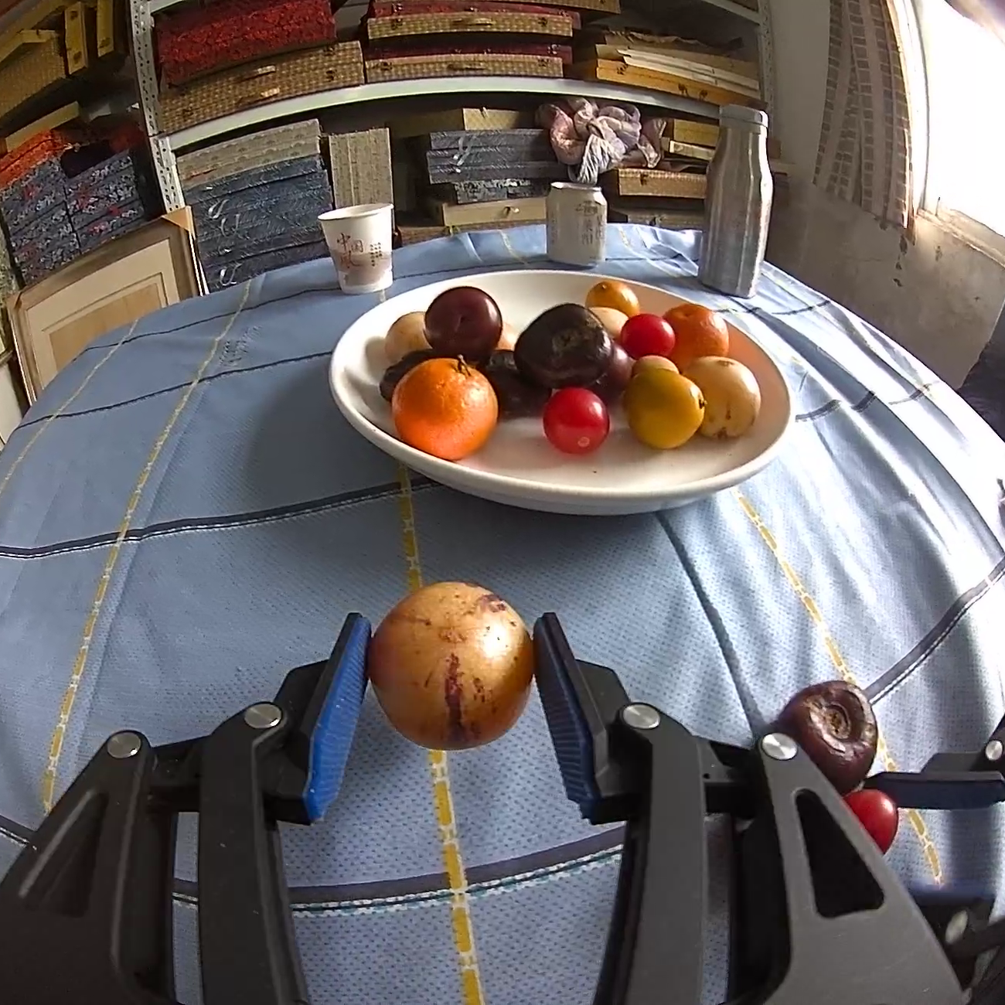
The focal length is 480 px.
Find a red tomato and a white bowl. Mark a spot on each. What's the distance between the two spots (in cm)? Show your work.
Red tomato: pixel (574, 417), depth ≈ 19.8 cm
White bowl: pixel (523, 458), depth ≈ 21.4 cm
Difference across the image ≈ 2.7 cm
Depth difference = 21.4 − 19.8 = 1.6 cm
Straight-line distance = √(difference across the image² + depth difference²) = √(2.7² + 1.6²) = 3.1 cm
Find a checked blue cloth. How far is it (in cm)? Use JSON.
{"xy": [175, 535], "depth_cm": 21.0}
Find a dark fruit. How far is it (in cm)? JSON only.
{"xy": [566, 343], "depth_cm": 20.5}
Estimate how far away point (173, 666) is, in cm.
15.9
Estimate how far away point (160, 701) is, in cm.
14.8
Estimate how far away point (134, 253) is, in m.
0.904
